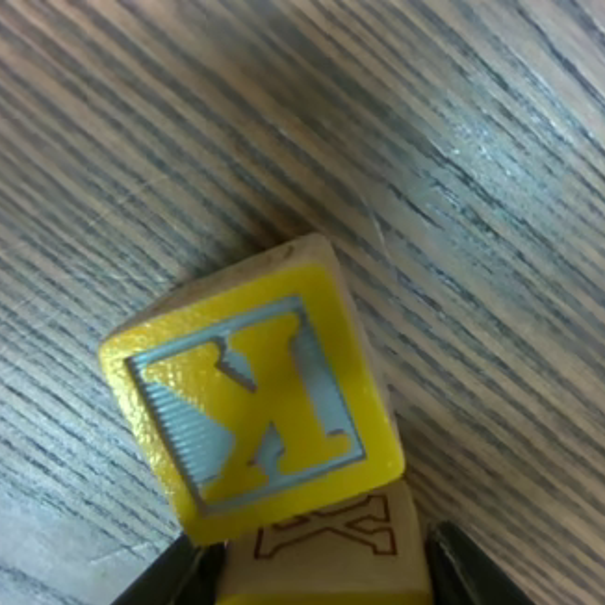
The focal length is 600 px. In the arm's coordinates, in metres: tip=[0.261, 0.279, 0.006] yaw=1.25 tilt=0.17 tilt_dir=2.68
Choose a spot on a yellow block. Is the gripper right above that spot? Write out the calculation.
Yellow block: pixel (236, 368)
Going straight down, the gripper lands at: (322, 552)
Error right in the image: about -0.011 m
Error up in the image: about 0.035 m
Image right, in the arm's axes = (cos(yaw), sin(yaw)) = (cos(1.25), sin(1.25)) = (0.315, 0.949)
Image up, in the arm's axes = (-sin(yaw), cos(yaw)) = (-0.949, 0.315)
Move = error right * image right + error up * image up = -0.011 * (0.315, 0.949) + 0.035 * (-0.949, 0.315) = (-0.037, 0.001) m
Target = tip + move = (0.261, 0.279) + (-0.037, 0.001) = (0.224, 0.280) m
Length of the move = sqrt((-0.037)^2 + 0.001^2) = 0.037 m
Lined up (within 0.02 m)? 0.037 >= 0.02, so no
